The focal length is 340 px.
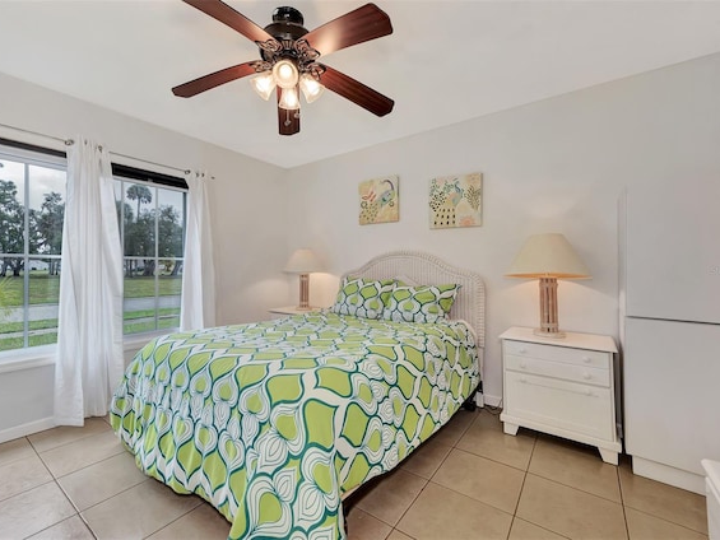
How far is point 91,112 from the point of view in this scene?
258 centimetres

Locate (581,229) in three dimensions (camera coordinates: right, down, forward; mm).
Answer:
(1623, -296, 2558)

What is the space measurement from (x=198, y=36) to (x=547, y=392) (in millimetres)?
3020

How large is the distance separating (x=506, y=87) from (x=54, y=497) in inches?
145

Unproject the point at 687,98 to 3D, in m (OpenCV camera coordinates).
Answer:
(2.07, -1.09, 2.24)

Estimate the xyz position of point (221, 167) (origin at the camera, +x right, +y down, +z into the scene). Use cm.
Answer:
(-148, -109, 353)

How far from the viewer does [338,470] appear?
52.1 inches

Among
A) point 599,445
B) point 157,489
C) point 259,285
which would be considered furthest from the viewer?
point 259,285

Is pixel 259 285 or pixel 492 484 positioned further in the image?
pixel 259 285

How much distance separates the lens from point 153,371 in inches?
73.8

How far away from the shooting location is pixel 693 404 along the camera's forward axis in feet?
5.91

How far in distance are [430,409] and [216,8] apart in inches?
86.5

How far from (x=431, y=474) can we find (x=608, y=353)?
1.27 metres

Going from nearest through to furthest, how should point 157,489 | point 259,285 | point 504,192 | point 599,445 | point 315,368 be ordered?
1. point 315,368
2. point 157,489
3. point 599,445
4. point 504,192
5. point 259,285

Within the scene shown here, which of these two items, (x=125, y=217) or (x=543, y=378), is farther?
(x=125, y=217)

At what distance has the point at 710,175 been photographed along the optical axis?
5.77 ft

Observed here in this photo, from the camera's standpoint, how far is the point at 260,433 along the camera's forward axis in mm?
1327

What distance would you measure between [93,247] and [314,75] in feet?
7.07

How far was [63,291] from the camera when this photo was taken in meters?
2.39

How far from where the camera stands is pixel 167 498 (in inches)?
66.3

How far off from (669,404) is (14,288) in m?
4.22

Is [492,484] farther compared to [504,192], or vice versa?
[504,192]

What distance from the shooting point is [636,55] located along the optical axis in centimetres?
215
